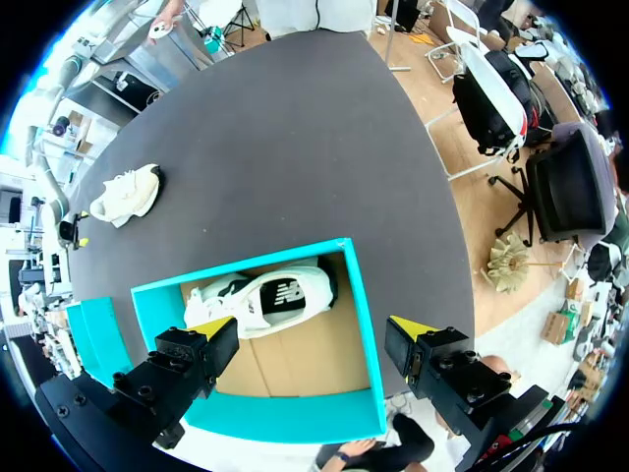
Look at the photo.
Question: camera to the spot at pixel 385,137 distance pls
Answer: around 353 mm

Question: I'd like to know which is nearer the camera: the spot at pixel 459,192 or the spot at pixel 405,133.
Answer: the spot at pixel 405,133

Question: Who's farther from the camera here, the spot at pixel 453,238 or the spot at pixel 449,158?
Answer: the spot at pixel 449,158

